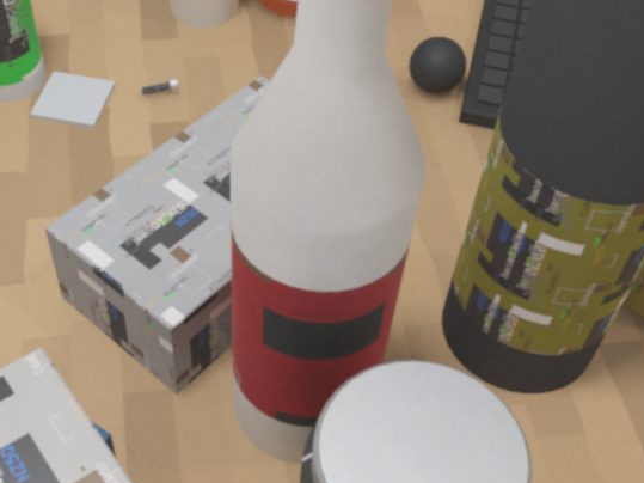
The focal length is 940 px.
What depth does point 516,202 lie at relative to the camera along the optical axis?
42.7 centimetres

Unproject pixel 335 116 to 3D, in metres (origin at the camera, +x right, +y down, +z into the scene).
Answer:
(0.004, -0.043, 0.322)

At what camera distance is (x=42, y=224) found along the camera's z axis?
1.887 ft

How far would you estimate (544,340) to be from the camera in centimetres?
48.1

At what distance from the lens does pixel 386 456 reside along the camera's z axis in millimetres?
334

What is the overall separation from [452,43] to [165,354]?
310 millimetres

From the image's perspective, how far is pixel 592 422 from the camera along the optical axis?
51.3 cm

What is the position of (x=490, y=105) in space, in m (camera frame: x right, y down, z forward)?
(0.115, -0.093, 0.651)

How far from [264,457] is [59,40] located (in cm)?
37.0

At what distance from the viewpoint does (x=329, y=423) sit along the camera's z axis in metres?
0.340

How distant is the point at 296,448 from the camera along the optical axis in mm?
472

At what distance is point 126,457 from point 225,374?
71mm

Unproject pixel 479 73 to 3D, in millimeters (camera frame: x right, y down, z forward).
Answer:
(111, -118, 672)

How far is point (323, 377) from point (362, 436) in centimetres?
8.3

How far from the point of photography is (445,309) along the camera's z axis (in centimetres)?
54.0

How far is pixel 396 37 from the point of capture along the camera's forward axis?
71.5 centimetres
